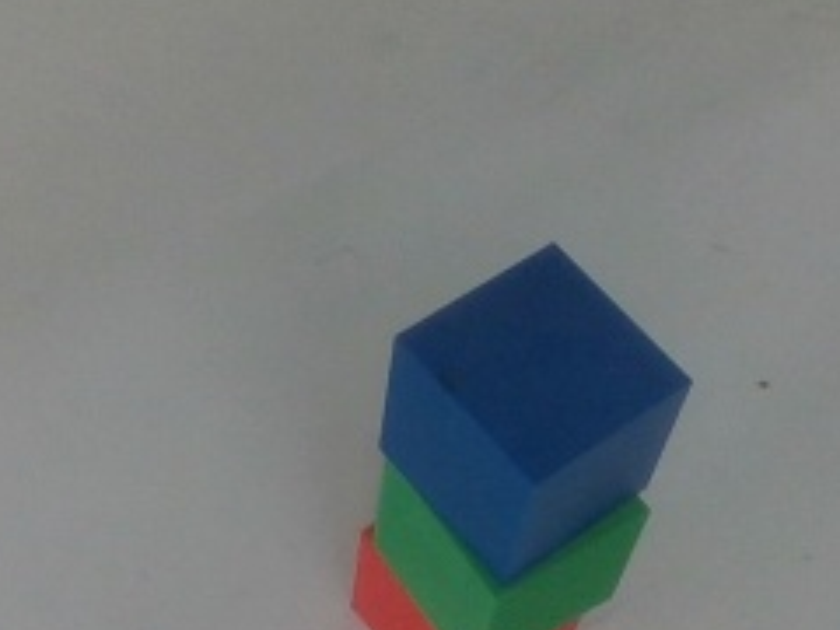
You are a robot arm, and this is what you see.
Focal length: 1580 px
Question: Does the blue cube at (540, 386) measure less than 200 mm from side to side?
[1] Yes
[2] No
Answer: 1

